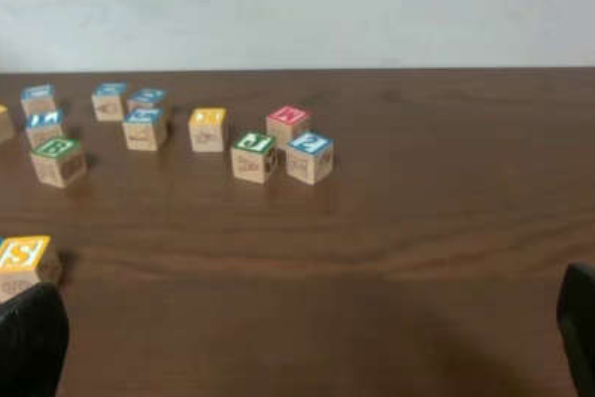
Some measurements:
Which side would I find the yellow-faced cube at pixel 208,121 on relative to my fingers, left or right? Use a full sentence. Relative to my fingers, the yellow-faced cube at pixel 208,121 is on my left.
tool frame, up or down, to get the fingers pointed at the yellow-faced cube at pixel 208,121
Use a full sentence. To aim directly at the yellow-faced cube at pixel 208,121, the end effector must shift, in its own frame, down.
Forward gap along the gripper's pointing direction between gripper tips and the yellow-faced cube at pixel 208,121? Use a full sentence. The forward distance from the fingertips along the tool axis to the yellow-faced cube at pixel 208,121 is 33.9 cm.
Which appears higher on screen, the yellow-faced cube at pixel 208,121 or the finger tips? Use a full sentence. In the picture, the yellow-faced cube at pixel 208,121 appears higher than the finger tips.
